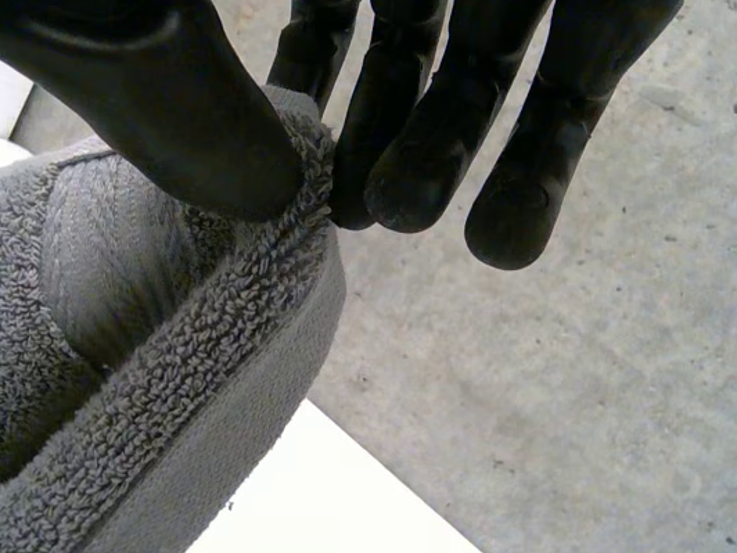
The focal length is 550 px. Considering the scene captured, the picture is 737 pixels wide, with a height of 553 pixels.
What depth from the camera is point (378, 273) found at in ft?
2.456

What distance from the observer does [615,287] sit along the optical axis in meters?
0.656

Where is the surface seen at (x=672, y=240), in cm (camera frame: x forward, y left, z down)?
(63.5, -34.3, -4.1)

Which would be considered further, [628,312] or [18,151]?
[18,151]

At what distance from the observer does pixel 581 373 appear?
0.672 metres

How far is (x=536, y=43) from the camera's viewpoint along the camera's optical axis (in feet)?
2.195

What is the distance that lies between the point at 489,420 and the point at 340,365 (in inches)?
8.37

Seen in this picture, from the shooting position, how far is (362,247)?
2.475ft

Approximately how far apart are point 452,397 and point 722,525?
322 millimetres

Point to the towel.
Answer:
(104,398)

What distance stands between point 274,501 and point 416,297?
1.017 ft

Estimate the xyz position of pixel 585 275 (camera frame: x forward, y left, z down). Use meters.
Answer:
(0.666, -0.257, -0.002)

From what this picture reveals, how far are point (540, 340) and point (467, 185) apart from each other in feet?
0.701

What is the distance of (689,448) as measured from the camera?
0.639 m

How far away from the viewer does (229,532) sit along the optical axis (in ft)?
1.647

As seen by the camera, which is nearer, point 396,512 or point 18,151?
point 396,512

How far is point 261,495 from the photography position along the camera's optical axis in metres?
0.566
